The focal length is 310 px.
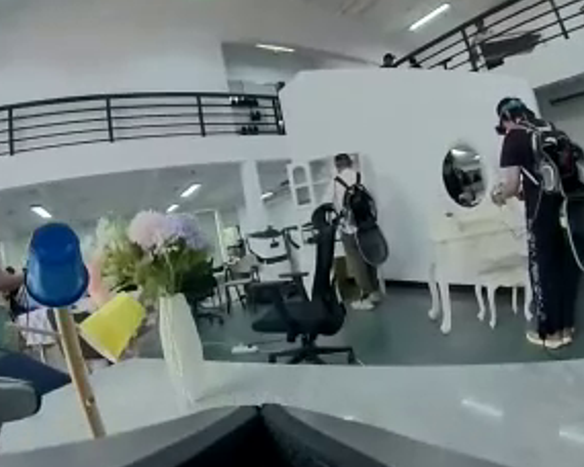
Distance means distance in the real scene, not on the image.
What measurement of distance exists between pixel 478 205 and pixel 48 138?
5.47 metres

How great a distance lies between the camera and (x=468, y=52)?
4183 mm

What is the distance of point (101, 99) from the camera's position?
411.4 cm

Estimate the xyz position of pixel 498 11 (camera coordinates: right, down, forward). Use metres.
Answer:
(3.088, -3.300, 3.646)

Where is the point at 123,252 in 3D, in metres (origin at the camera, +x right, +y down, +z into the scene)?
(-0.287, 0.031, 0.485)

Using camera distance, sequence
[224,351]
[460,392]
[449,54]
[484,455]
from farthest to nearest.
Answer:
1. [449,54]
2. [224,351]
3. [460,392]
4. [484,455]

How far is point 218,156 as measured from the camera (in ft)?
16.24

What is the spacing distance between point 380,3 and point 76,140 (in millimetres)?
7016

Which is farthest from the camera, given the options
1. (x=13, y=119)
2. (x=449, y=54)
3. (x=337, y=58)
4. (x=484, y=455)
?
(x=337, y=58)

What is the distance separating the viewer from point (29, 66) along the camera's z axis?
11.542 ft

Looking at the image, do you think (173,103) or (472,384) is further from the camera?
(173,103)

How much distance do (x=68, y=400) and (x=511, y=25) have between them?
6135 mm

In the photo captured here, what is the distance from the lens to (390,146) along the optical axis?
12.444ft

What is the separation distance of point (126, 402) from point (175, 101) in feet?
17.05

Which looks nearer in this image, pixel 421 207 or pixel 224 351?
pixel 224 351

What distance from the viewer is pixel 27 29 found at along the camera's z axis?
11.302 ft

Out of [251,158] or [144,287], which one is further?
[251,158]

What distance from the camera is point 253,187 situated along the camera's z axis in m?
5.23

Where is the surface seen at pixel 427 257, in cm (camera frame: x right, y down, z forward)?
(162.9, 26.9, 359.3)

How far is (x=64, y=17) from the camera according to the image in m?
3.75

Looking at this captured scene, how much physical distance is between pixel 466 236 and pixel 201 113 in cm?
446.7

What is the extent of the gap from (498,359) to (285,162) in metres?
4.73

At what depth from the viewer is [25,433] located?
1.305ft
